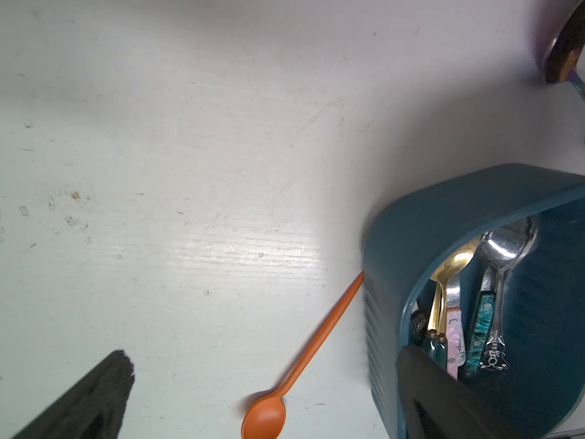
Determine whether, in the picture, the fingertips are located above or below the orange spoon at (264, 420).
In the picture, the fingertips are above the orange spoon at (264, 420).
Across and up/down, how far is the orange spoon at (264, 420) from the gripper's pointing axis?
The sideways and vertical offset from the gripper's axis to the orange spoon at (264, 420) is 0.003 m to the left and 0.186 m down.
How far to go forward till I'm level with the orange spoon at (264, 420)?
Roughly 0.078 m ahead of the tips.
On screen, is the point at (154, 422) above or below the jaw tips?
The point at (154, 422) appears below the jaw tips in the 2D image.
